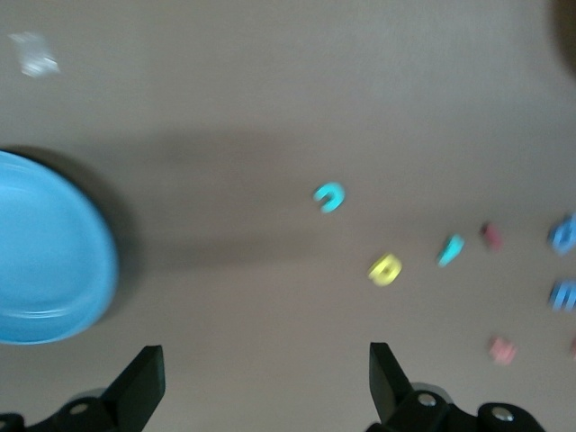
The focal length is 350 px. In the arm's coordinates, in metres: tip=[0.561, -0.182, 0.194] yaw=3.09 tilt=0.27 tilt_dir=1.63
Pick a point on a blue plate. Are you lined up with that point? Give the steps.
Blue plate: at (58, 258)
Where the gripper would land: (273, 213)
Offset right in the image ≈ -0.218 m
Offset up in the image ≈ -0.038 m
Image right, in the arm's axes = (cos(yaw), sin(yaw)) = (cos(3.09), sin(3.09)) = (-0.999, 0.052)
Image up, in the arm's axes = (-sin(yaw), cos(yaw)) = (-0.052, -0.999)
Move = offset right × image right + offset up × image up = -0.218 × (-0.999, 0.052) + (-0.038) × (-0.052, -0.999) = (0.220, 0.027) m
Goal = tip + move = (0.561, -0.182) + (0.220, 0.027) = (0.781, -0.155) m
Distance to move = √(0.220² + 0.027²) = 0.222 m
Lined up (within 0.02 m)? 0.222 ≥ 0.02, so no
